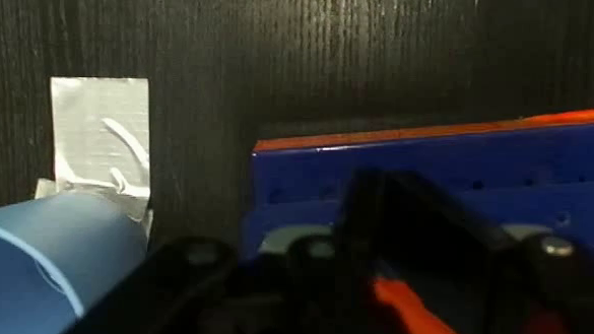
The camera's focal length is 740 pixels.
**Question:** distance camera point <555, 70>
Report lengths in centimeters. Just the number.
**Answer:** 37.5

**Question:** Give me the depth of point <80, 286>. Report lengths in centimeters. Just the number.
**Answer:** 25.4

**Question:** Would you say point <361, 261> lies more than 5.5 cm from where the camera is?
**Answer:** Yes.

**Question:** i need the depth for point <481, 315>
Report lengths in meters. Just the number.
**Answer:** 0.142

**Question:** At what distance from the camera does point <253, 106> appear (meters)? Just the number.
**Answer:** 0.385

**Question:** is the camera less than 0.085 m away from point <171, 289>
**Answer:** No.

